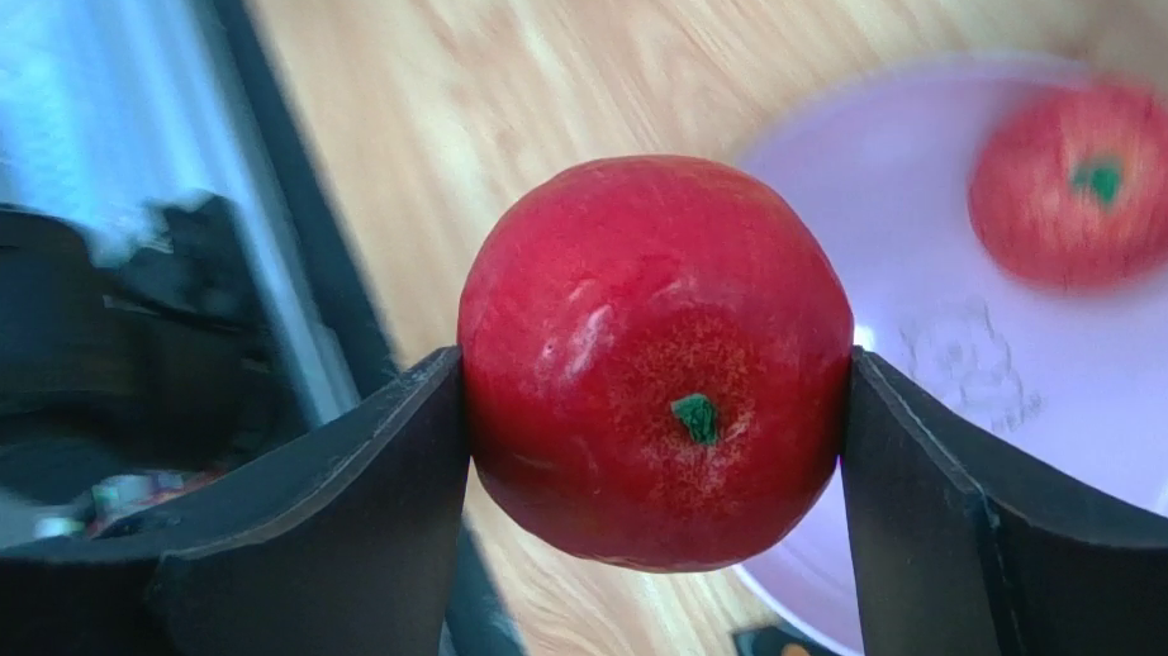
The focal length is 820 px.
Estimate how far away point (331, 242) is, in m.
0.39
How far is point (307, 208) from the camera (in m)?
0.40
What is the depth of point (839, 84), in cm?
32.2
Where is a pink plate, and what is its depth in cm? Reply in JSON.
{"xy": [1087, 398], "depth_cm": 26.8}
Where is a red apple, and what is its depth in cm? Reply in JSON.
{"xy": [660, 386], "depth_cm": 11.3}
